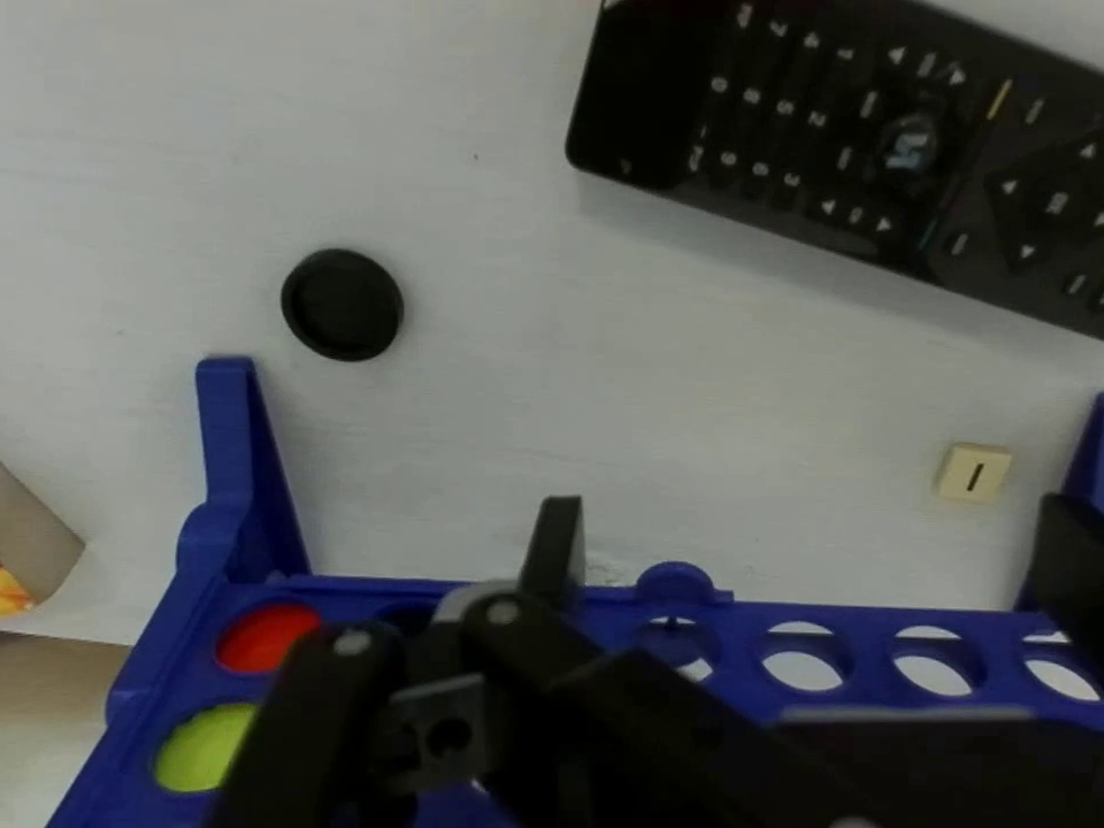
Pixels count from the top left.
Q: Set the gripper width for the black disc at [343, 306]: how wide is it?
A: Approximately 3.2 centimeters.
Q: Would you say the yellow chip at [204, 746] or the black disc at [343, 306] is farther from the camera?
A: The black disc.
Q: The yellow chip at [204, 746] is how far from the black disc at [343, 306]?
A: Approximately 11.5 centimeters.
